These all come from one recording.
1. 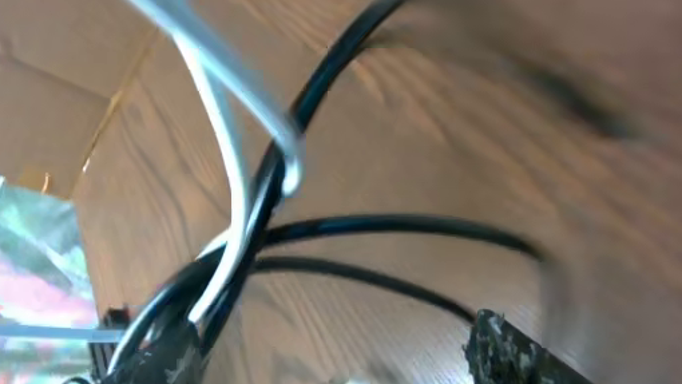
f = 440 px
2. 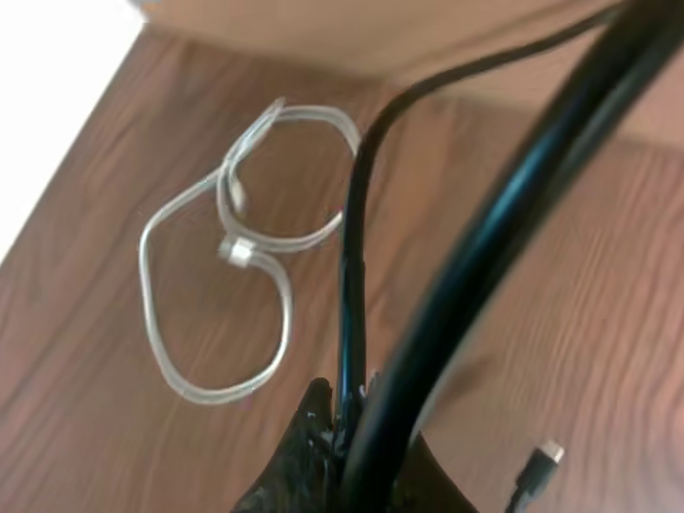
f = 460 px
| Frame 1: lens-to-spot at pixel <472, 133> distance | 29.3 cm. |
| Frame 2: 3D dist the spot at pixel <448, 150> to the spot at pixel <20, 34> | 34.4 cm. |
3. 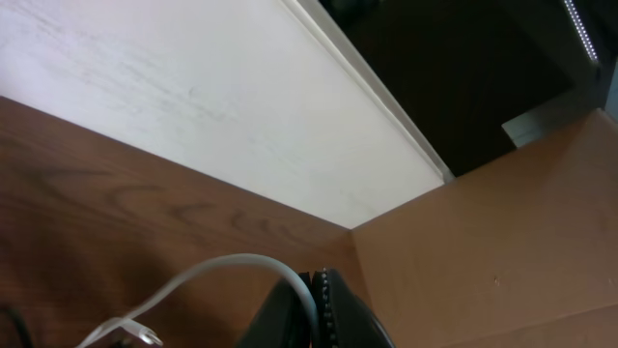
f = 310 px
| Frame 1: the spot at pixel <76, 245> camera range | 85.3 cm. |
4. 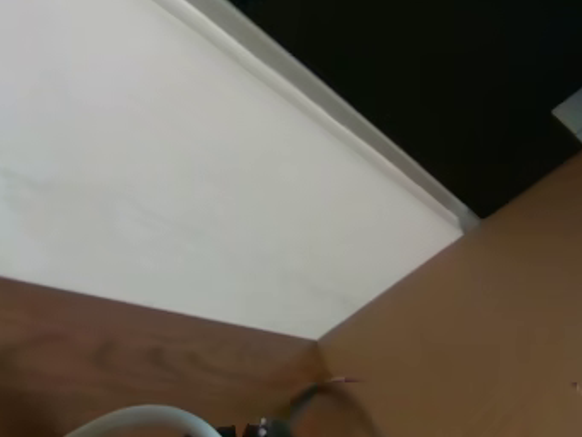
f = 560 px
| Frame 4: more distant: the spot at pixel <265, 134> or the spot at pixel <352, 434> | The spot at pixel <352, 434>. |
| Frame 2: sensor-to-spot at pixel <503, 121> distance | 33.1 cm. |
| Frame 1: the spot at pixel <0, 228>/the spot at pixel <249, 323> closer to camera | The spot at pixel <249, 323>. |
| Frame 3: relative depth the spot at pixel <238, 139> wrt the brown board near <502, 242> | -24.7 cm. |
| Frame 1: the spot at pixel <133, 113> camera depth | 68.4 cm. |
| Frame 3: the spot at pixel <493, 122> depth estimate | 89.6 cm. |
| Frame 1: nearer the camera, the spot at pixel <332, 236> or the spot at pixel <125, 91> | The spot at pixel <332, 236>. |
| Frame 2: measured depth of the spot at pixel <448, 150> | 33.5 cm. |
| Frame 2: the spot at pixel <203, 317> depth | 34.7 cm. |
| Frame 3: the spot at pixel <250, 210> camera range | 71.9 cm. |
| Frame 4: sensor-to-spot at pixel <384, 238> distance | 90.1 cm. |
